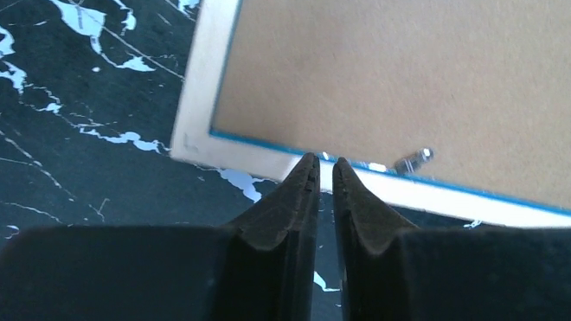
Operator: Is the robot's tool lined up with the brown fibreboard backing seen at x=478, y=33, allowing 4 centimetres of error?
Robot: no
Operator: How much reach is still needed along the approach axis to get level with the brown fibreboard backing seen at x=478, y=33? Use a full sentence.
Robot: In the gripper's forward direction, the gap from the tips to the brown fibreboard backing seen at x=478, y=33 measures 3.2 inches.
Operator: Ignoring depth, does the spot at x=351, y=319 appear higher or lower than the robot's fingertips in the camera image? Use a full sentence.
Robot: The spot at x=351, y=319 is lower in the camera image.
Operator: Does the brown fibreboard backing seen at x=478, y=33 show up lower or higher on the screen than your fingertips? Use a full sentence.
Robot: In the image, the brown fibreboard backing seen at x=478, y=33 appears higher than the fingertips.
